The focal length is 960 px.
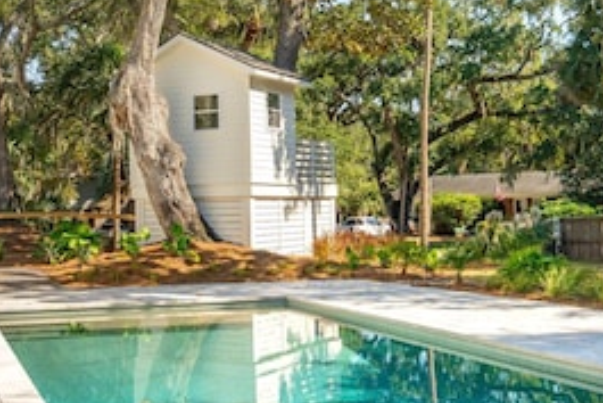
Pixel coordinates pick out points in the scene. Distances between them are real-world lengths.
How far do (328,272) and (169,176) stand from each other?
3793mm

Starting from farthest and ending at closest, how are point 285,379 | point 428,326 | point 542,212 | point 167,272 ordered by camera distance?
point 542,212 > point 167,272 > point 428,326 > point 285,379

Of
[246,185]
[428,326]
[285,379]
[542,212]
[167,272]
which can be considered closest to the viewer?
[285,379]

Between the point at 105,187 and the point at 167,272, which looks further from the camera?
the point at 105,187

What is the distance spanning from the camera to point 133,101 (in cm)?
1860

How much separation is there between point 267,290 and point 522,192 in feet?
100

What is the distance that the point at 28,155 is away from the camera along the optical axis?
3227 centimetres

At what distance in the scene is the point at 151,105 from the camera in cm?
1886

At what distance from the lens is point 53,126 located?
26.4 m

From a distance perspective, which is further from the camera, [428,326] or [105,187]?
[105,187]

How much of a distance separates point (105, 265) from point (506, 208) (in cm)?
3278

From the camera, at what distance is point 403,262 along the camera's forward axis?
1865 cm

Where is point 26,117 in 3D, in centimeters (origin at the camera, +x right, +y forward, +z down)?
(-773, 2618, -236)

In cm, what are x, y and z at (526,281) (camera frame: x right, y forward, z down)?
(337, 1500, 120)

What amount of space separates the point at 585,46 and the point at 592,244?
16.6 feet

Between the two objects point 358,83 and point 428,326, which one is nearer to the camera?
point 428,326

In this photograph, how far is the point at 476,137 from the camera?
117ft

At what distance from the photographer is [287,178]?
22768 mm

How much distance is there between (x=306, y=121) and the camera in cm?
3163

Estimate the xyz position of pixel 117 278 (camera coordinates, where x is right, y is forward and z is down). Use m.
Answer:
(-3.31, 16.96, 1.39)

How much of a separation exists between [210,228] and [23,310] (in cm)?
894

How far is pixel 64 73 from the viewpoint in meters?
25.0

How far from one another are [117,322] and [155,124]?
669 cm
